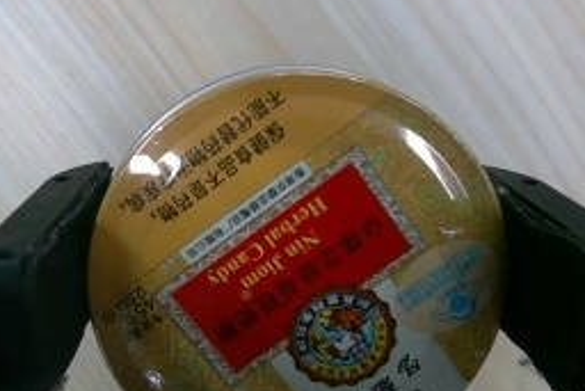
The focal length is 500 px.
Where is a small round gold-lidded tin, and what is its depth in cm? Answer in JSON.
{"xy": [295, 264], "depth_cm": 7.1}
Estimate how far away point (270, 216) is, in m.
0.071
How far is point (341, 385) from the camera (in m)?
0.074
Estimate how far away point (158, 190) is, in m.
0.070
